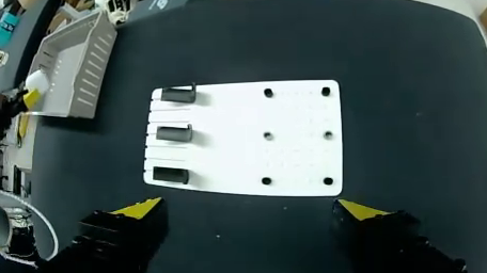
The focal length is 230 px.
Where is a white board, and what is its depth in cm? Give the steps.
Position in the image: (253, 137)
Endpoints: (243, 83), (243, 193)
Size in pixels = 193 - 83 = 110 px
Physical size: about 15.7 cm
Distance = focal length * physical size / size in pixels = 230 * 15.7 / 110 = 32.8 cm
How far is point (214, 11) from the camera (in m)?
0.39
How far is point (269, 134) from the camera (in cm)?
30.0
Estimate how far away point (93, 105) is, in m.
0.40
